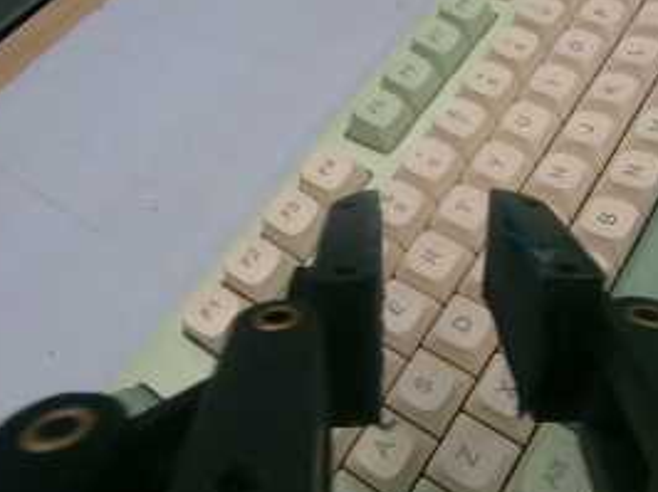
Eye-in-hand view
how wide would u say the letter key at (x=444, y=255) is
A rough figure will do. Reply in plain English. The letter key at (x=444, y=255): about 17 millimeters.
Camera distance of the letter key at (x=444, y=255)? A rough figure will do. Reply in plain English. 155 millimeters from the camera.
